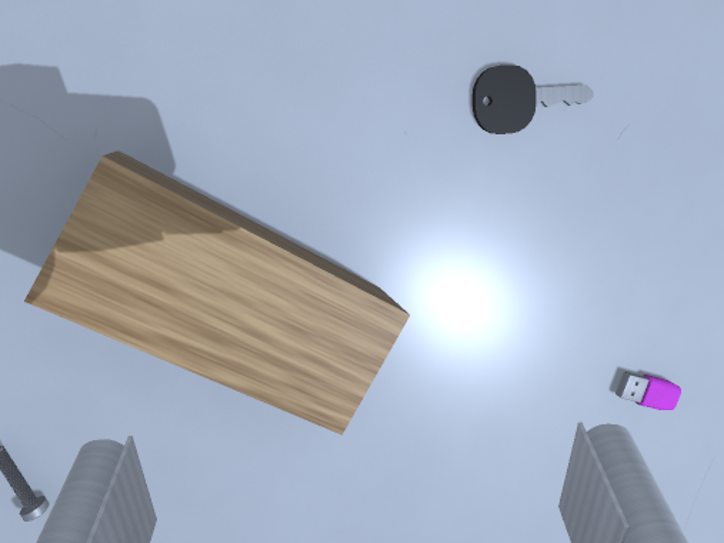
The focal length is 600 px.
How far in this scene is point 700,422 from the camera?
31.1 centimetres

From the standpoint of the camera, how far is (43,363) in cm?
22.1

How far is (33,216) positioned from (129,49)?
0.219ft

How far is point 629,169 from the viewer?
26.6 centimetres

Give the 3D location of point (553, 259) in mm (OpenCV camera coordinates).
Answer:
(85, -5, 266)

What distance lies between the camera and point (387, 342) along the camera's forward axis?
0.697 feet

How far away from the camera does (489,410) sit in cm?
27.6

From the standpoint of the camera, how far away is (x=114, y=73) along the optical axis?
0.204 m

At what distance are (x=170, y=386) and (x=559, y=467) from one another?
18.5 centimetres

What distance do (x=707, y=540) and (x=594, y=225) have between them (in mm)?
195

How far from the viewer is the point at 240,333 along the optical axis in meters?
0.198

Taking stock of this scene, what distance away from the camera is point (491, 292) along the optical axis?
26.2 centimetres

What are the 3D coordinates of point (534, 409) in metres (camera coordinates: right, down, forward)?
(0.080, 0.064, 0.282)

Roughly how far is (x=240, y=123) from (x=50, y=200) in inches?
2.80
